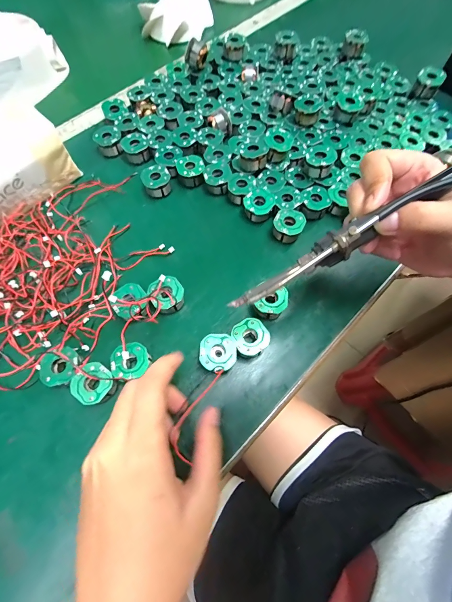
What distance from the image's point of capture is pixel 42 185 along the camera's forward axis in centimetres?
31.4

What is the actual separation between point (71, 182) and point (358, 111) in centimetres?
34.9

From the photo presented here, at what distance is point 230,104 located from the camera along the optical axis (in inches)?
14.40

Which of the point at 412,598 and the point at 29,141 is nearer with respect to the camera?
the point at 412,598

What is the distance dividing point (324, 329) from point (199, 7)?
550 mm

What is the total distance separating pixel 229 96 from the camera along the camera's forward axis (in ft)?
1.223

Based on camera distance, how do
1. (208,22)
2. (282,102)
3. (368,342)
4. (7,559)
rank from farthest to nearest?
(368,342), (208,22), (282,102), (7,559)

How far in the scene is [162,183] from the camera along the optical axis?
1.034 feet

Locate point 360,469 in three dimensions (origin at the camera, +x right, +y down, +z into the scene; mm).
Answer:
(173, 216, 371)

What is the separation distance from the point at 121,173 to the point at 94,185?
36 mm

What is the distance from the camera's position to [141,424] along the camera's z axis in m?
0.154

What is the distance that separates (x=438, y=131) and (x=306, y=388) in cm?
91.0

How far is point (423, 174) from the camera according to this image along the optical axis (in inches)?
7.67

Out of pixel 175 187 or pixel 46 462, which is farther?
pixel 175 187

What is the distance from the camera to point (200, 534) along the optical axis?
153mm

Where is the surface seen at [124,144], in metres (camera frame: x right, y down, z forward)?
(-0.118, -0.182, 0.337)

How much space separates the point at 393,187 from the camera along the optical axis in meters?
0.210

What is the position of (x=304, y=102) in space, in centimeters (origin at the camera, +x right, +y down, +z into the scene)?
(9.3, -23.3, 34.0)

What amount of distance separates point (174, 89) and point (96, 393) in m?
0.381

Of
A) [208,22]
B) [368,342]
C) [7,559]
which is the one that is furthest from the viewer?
[368,342]

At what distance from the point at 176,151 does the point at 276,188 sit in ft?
0.407

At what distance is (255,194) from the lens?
306 mm

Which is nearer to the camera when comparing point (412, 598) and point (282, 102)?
point (412, 598)
